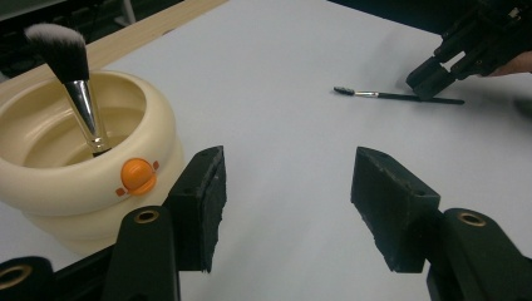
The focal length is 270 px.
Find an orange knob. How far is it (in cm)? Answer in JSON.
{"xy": [137, 174], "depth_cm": 14.1}
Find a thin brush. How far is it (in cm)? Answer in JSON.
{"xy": [344, 90], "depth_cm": 34.0}
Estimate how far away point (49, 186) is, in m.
0.129
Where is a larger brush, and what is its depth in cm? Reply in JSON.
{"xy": [58, 42], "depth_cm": 15.7}
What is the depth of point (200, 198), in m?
0.071
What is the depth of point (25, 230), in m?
0.208
